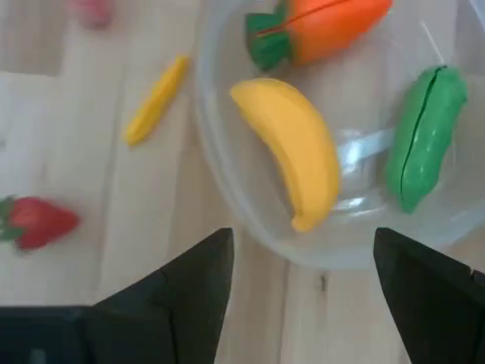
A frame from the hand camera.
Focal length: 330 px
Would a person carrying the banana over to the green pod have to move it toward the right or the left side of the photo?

Right

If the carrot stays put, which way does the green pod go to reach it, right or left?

Left

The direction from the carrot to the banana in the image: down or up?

Down

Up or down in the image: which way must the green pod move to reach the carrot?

Up

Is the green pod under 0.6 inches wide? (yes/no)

No

